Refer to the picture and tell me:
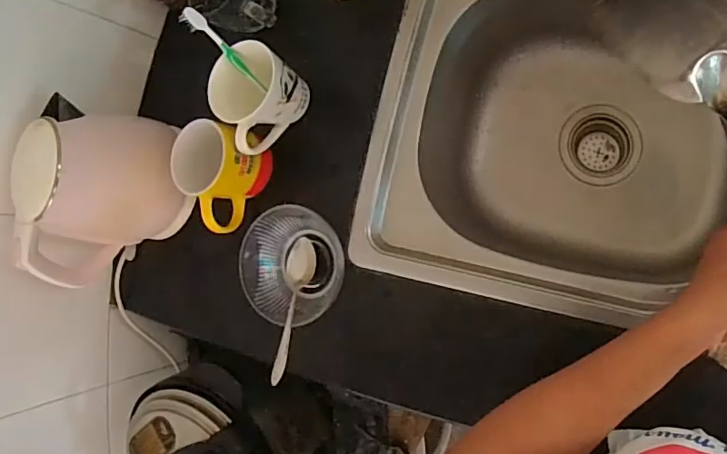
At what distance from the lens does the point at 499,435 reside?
34.6cm

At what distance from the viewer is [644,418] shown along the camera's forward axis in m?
0.48

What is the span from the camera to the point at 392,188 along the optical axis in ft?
1.96

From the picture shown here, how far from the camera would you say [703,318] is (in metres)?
0.31

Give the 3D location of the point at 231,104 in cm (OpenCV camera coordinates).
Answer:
(-14.1, -12.6, 55.9)

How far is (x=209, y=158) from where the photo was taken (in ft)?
1.87

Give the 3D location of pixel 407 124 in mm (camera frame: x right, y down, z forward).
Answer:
(44, -108, 585)

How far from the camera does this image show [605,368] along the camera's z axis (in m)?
0.34

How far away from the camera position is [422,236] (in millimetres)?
580

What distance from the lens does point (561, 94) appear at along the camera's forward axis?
70.7 cm

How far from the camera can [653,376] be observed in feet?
1.09
